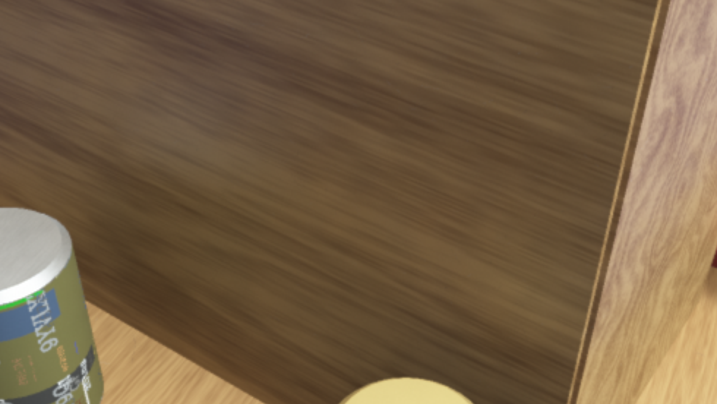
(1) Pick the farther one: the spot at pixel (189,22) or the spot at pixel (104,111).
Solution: The spot at pixel (104,111)
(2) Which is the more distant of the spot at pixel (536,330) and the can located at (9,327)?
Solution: The can located at (9,327)
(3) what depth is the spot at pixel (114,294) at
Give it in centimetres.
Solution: Roughly 56.8 centimetres
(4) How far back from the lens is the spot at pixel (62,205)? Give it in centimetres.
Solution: Roughly 55.1 centimetres
